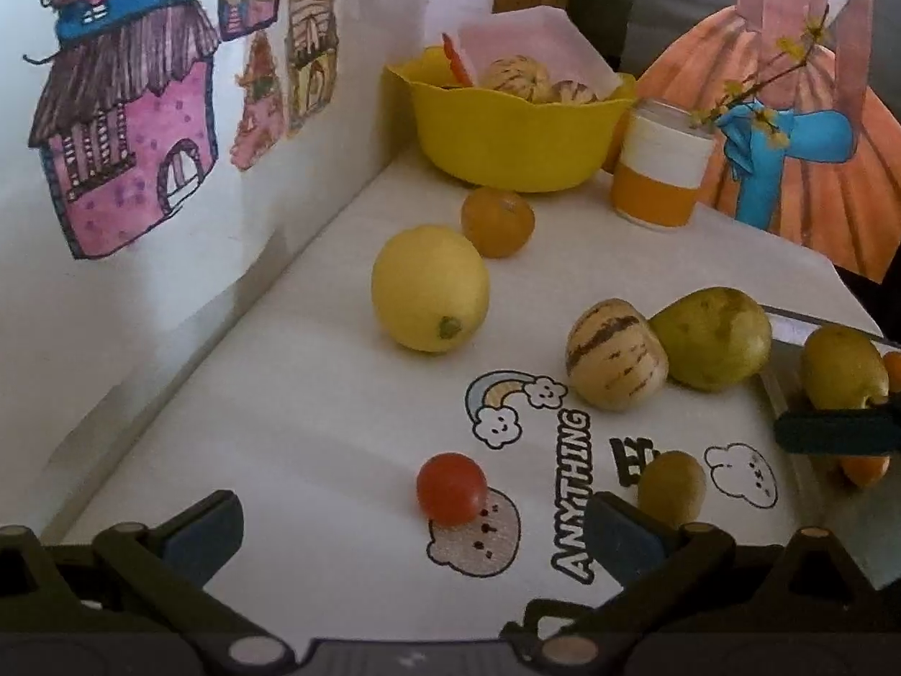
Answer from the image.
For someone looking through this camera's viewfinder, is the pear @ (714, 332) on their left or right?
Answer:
right
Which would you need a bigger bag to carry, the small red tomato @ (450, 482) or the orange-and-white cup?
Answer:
the orange-and-white cup
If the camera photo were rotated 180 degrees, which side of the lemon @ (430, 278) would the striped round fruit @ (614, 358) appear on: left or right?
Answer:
left
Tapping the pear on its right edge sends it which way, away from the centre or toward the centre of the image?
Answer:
toward the centre
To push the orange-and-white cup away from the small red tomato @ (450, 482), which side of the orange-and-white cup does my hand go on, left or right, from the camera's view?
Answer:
left
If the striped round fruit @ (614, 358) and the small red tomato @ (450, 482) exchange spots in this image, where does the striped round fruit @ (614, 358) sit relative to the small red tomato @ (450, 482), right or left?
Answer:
left
